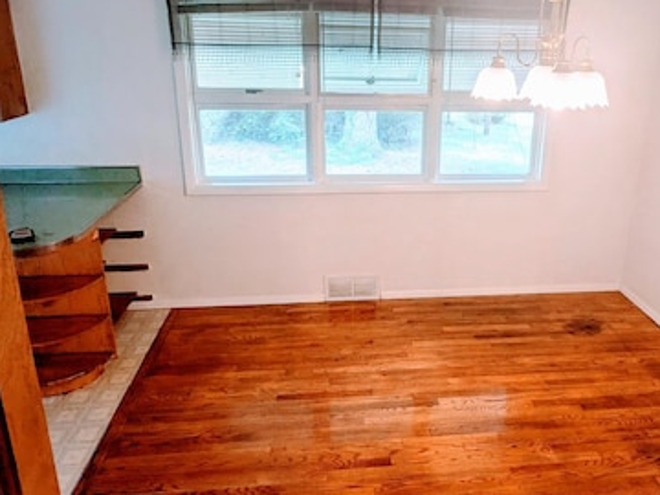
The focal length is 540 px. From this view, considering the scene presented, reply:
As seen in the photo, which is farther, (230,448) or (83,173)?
(83,173)

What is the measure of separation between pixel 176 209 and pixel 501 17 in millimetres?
2352

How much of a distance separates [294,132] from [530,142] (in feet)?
5.23

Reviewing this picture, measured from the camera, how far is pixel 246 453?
2512 mm

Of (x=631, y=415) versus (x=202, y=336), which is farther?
(x=202, y=336)

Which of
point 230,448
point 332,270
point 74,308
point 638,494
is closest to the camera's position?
point 638,494

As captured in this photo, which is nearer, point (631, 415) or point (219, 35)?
point (631, 415)

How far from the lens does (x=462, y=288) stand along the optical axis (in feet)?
12.6

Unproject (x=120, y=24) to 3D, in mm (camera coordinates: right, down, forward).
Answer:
(-1158, -1262, 3179)

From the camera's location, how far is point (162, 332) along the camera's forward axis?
353 cm

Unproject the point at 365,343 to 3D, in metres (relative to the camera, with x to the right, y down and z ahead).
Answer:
(0.23, 0.57, 3.30)

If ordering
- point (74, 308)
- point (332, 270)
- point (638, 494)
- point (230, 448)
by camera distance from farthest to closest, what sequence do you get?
point (332, 270) → point (74, 308) → point (230, 448) → point (638, 494)

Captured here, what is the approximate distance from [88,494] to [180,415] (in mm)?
515

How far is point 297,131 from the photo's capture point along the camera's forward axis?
3463 millimetres

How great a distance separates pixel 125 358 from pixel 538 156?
2849 mm

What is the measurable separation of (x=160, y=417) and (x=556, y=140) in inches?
112

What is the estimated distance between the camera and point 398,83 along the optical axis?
3.33m

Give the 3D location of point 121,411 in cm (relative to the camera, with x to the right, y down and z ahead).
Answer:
(-98, 78, 283)

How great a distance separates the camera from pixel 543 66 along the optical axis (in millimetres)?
1724

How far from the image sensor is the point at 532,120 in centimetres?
348

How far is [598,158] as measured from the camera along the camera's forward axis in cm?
348

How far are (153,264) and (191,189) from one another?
1.93 feet

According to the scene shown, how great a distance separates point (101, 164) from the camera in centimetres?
347
